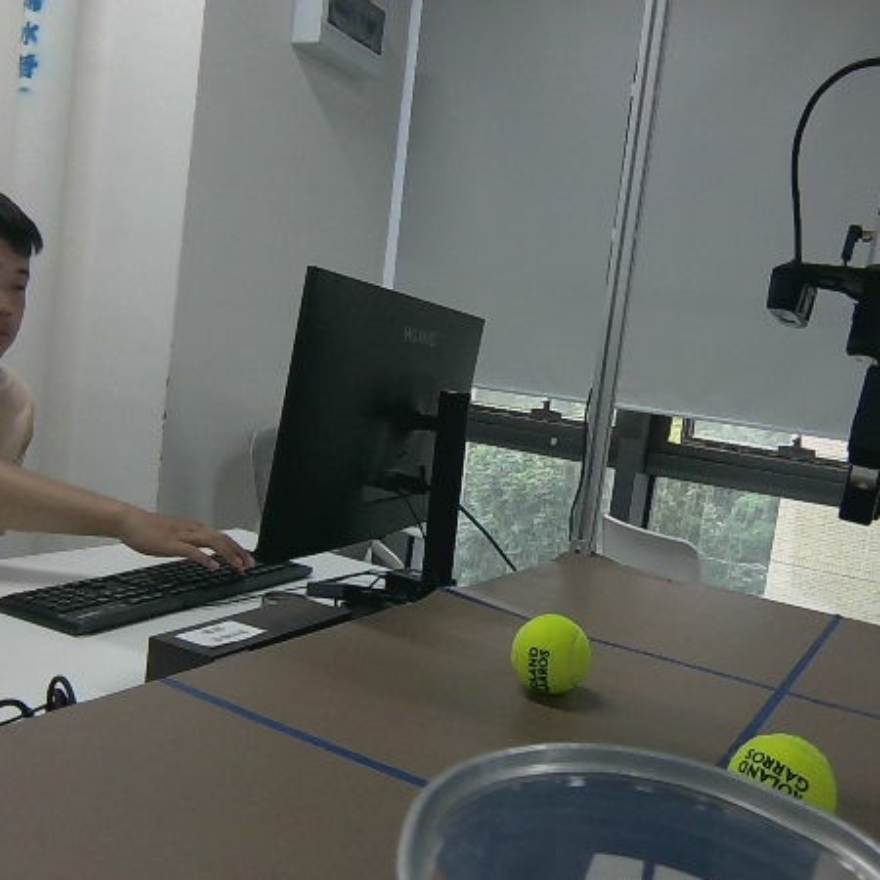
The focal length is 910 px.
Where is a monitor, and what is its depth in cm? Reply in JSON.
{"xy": [380, 372], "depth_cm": 109.7}
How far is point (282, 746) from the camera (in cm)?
60.9
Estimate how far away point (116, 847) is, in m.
0.47
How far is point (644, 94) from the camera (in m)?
1.30
